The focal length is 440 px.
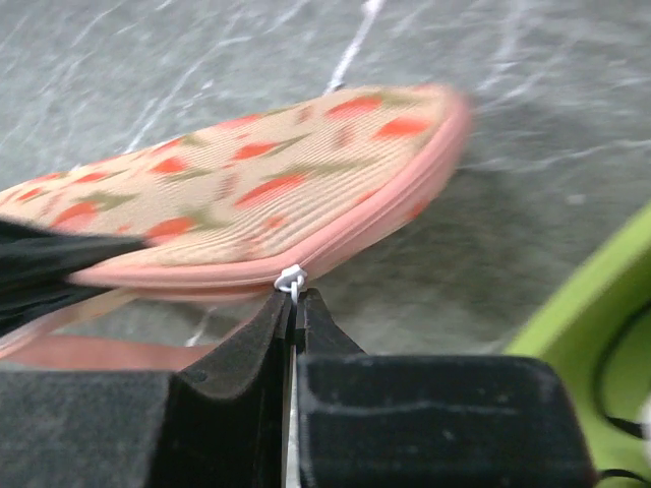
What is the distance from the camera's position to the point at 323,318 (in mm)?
108

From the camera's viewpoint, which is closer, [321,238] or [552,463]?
[552,463]

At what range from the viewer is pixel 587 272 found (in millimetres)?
150

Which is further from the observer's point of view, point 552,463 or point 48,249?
point 48,249

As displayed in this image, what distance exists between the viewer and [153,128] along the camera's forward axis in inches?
13.71

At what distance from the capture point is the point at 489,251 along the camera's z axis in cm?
23.8

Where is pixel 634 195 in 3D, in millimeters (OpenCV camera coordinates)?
(151, -24, 217)

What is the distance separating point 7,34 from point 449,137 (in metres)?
0.516

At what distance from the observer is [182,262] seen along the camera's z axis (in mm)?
140

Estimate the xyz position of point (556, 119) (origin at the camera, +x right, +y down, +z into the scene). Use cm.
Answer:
(12.3, -6.6, 23.6)

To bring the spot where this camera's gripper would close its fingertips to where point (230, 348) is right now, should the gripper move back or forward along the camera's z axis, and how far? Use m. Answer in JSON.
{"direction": "back", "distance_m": 0.060}

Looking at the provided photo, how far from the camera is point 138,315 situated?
0.321m

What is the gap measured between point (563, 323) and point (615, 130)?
131 mm

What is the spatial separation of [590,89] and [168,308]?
0.961ft

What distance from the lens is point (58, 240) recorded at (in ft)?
0.501

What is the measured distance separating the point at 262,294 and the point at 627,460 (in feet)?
0.590

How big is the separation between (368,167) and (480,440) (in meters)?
0.132

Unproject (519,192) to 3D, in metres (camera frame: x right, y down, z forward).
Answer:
(0.103, -0.028, 0.237)

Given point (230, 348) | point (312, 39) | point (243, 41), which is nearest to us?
point (230, 348)

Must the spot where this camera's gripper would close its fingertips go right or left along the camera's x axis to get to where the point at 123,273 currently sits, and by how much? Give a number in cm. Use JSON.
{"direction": "left", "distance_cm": 5.6}

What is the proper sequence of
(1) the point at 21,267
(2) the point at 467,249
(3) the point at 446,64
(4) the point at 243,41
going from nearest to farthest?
(1) the point at 21,267 < (2) the point at 467,249 < (3) the point at 446,64 < (4) the point at 243,41

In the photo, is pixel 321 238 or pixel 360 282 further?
pixel 360 282

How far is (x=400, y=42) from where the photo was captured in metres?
0.278

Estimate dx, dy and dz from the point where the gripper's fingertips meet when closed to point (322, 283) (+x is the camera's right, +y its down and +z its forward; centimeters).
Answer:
(0.7, 0.6, 12.2)

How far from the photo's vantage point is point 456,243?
245 mm

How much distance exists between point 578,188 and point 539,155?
1.03 inches

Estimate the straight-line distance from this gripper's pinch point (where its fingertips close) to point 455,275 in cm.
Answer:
12.3
